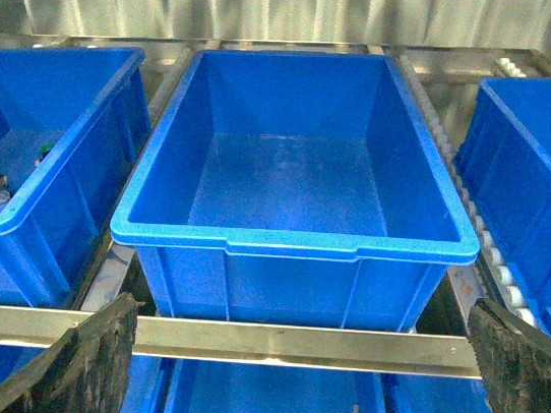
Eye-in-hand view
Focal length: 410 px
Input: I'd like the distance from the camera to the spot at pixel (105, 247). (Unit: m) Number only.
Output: 0.538
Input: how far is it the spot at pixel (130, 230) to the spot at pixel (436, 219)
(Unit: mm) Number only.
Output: 320
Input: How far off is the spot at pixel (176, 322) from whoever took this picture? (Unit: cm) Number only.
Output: 43.4
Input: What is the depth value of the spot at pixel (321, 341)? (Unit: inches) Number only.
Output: 16.9
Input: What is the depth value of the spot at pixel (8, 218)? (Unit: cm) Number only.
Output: 37.0
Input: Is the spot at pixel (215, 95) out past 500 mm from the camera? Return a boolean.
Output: True
